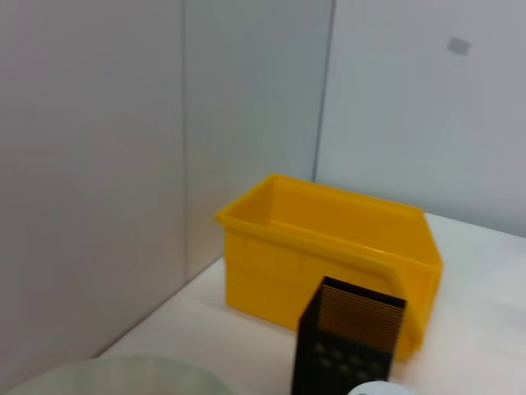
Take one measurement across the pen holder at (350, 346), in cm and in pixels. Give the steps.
Real size: about 7.0 cm
Edges: (297, 332), (393, 356)
Size in pixels = sqrt((393 - 297)^2 + (356 - 332)^2) = 99 px
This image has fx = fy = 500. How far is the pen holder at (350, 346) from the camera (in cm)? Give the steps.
Distance = focal length * real size / size in pixels = 500 * 7.0 / 99 = 35.4 cm
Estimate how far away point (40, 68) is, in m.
0.354
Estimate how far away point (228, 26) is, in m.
0.551
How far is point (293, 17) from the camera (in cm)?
69.1
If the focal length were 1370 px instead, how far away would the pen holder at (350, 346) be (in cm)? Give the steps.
Distance = focal length * real size / size in pixels = 1370 * 7.0 / 99 = 96.9 cm
